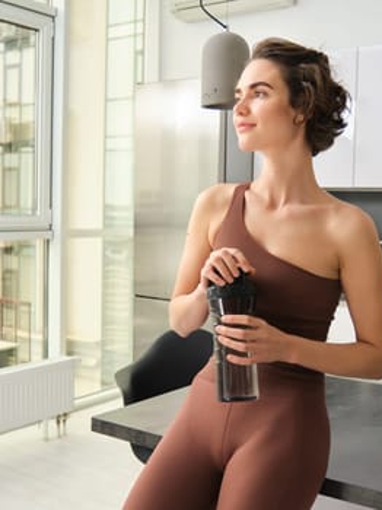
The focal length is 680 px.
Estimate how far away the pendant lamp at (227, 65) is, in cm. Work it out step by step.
Edge pixels: (227, 31), (222, 110)
True span ≈ 19.9 cm
Span in pixels = sqrt((227 - 222)^2 + (110 - 31)^2) = 79 px
Depth = focal length * true span / span in pixels = 680 * 19.9 / 79 = 171.3 cm
